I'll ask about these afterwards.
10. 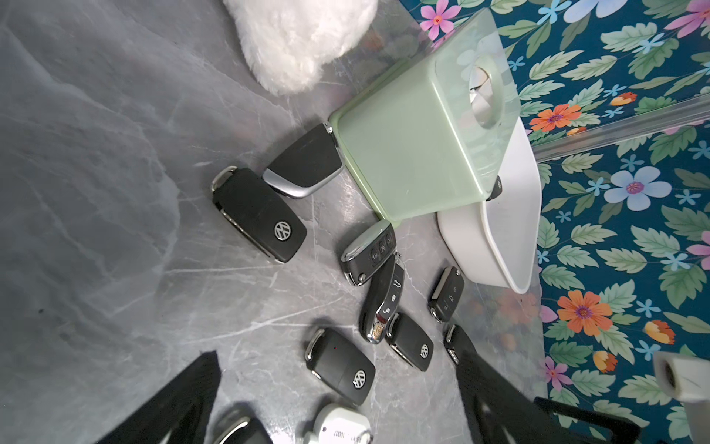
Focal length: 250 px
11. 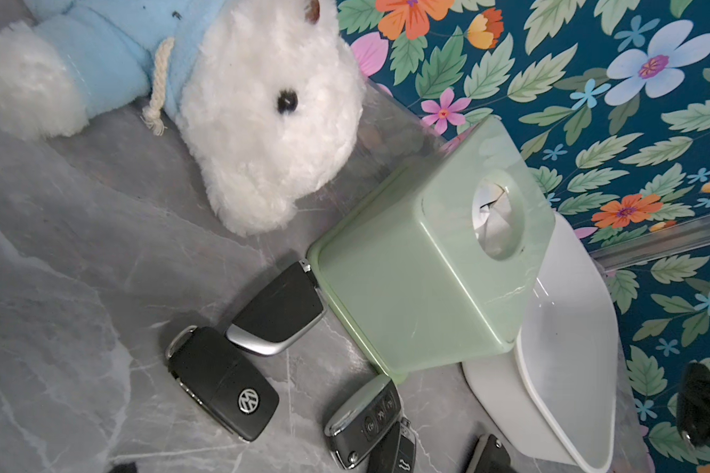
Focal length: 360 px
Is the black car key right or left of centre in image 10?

Left.

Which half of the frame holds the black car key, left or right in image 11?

Left.

